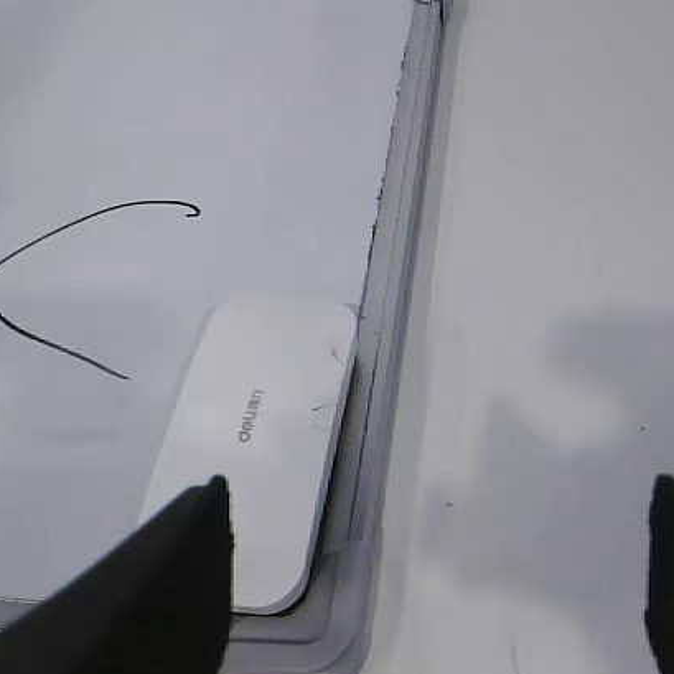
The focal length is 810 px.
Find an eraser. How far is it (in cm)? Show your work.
Pixel: (256, 450)
Edge pixels: (165, 432), (330, 467)
Size in pixels = √((330 - 165)² + (467 - 432)²) = 169 px
Actual size ≈ 6.4 cm
Depth = focal length · actual size / size in pixels = 810 · 6.4 / 169 = 30.7 cm
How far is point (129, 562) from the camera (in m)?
0.093
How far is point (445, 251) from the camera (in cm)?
40.4
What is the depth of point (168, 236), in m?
0.402
